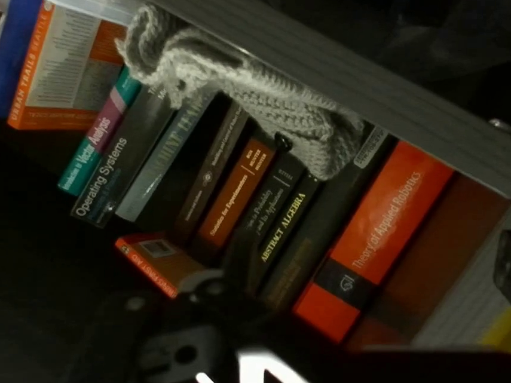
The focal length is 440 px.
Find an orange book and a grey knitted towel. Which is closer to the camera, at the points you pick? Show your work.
Orange book: pixel (413, 177), depth ~ 35.1 cm
Grey knitted towel: pixel (182, 60), depth ~ 23.7 cm
Depths: 23.7 < 35.1
Answer: grey knitted towel
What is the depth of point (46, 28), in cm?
38.2
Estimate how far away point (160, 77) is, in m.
0.259
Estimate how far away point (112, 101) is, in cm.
42.5
